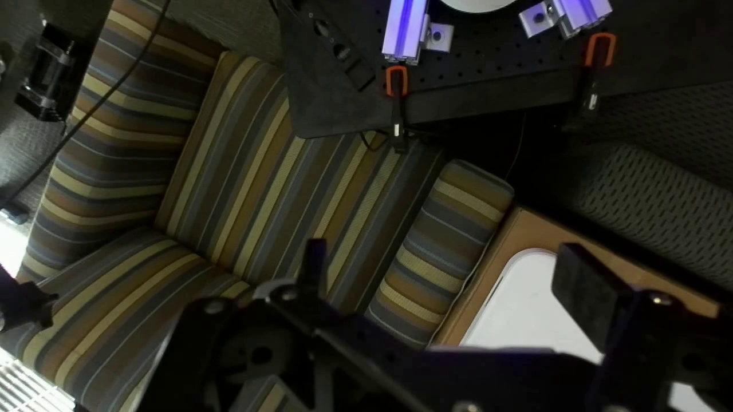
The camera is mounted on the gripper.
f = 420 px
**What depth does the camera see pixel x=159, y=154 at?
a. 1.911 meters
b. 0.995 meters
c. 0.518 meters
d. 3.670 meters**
b.

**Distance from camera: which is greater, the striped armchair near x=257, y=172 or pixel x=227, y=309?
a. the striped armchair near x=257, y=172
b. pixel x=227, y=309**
a.

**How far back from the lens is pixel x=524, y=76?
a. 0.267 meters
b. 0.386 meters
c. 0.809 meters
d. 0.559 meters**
d.

